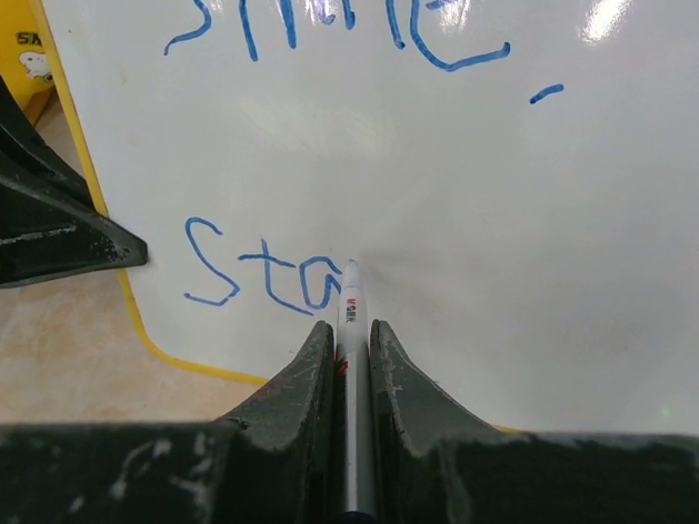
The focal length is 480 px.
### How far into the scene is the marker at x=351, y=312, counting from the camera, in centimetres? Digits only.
15.8

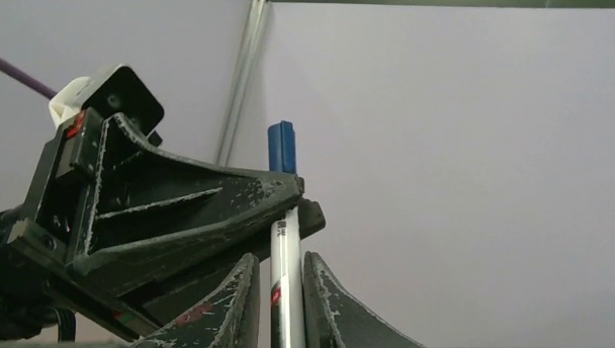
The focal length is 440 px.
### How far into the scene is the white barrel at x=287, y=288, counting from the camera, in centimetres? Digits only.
12.7

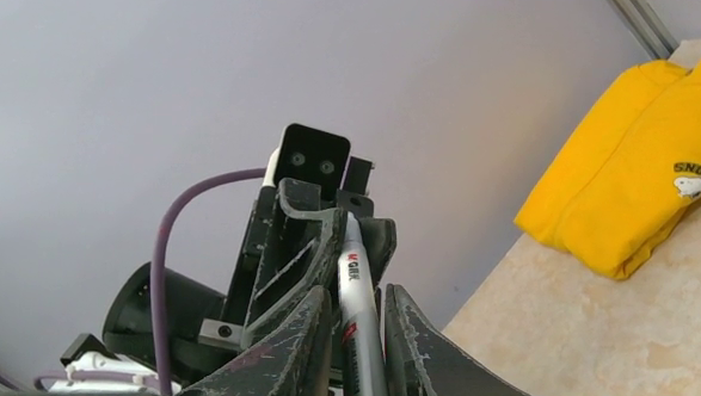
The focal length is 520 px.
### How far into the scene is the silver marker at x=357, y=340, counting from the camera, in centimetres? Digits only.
12.1

